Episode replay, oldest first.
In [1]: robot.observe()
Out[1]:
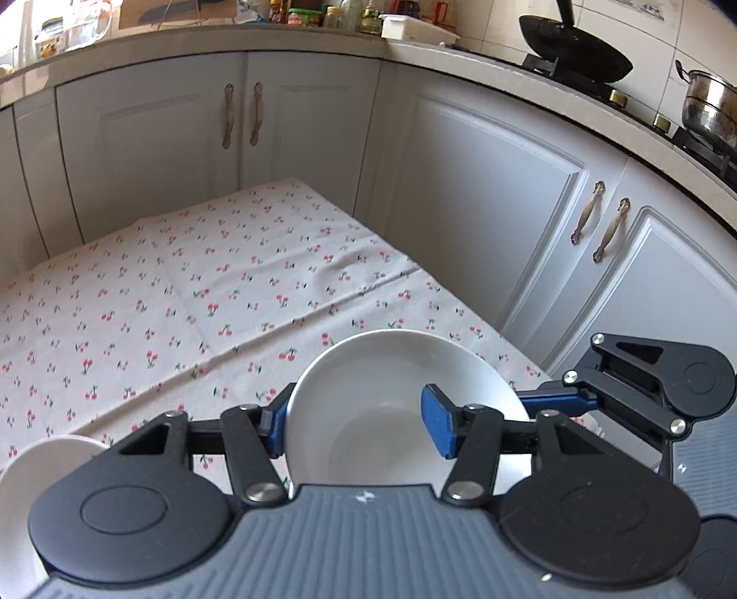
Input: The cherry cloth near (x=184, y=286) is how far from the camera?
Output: 348 millimeters
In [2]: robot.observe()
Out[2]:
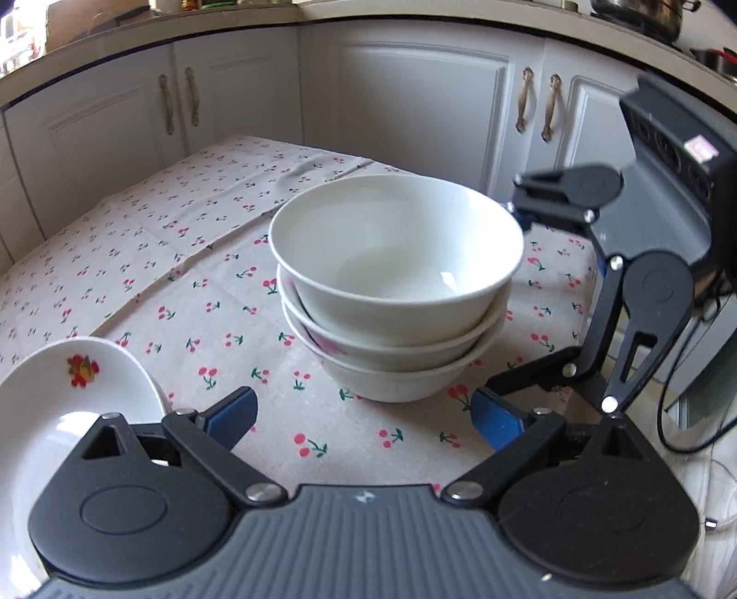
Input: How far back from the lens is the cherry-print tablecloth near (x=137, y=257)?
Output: 286 millimeters
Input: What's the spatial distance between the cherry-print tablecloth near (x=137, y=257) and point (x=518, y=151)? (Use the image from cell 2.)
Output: 706 millimeters
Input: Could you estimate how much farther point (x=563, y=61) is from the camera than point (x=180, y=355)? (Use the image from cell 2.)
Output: 226 millimeters
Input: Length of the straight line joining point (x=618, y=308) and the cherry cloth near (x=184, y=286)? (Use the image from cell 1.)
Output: 736 millimeters
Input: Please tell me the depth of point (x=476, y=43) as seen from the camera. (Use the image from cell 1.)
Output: 921 millimeters
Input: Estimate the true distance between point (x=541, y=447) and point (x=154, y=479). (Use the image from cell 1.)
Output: 92 millimeters
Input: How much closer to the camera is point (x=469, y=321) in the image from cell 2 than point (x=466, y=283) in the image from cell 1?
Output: 725 millimeters
